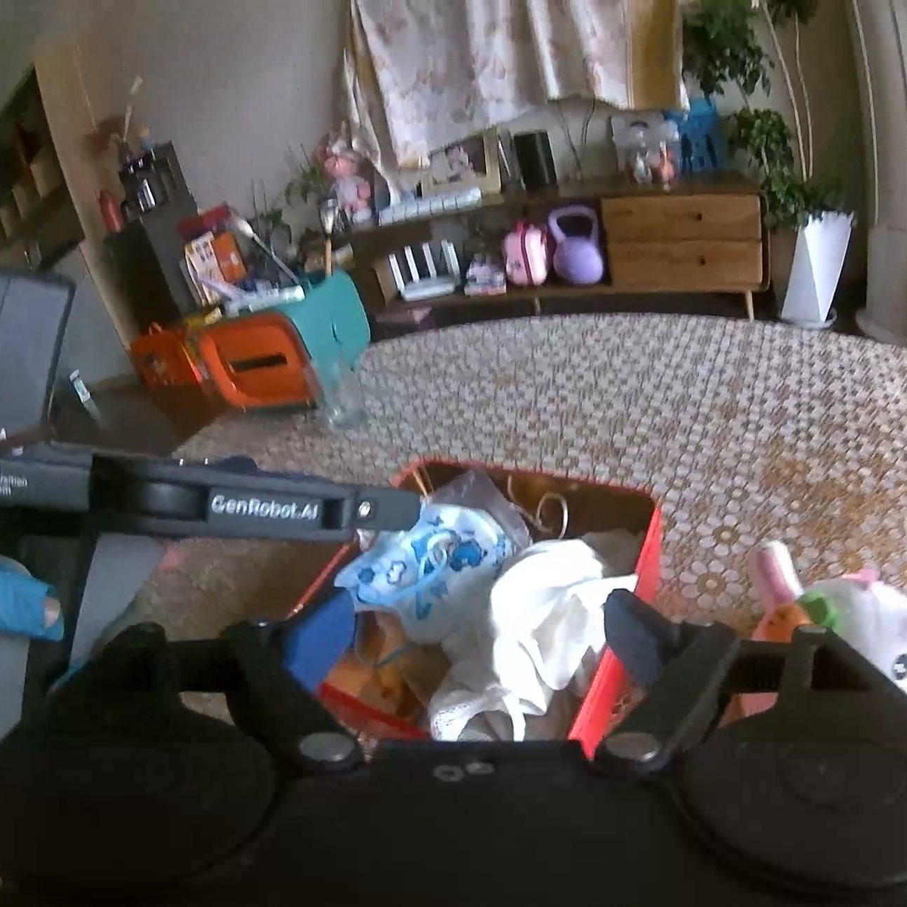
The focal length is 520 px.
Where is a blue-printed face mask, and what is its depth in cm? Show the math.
Pixel: (432, 574)
Edges: (391, 613), (492, 518)
Size in pixels = sqrt((492 - 391)**2 + (613 - 518)**2) = 139 px
Real size ~ 8.5 cm
Depth = focal length * real size / size in pixels = 520 * 8.5 / 139 = 31.8 cm
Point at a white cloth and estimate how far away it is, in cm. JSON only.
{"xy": [545, 621], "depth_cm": 23.1}
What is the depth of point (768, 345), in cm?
51.3
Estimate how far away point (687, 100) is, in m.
1.18
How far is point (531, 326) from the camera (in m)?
0.67
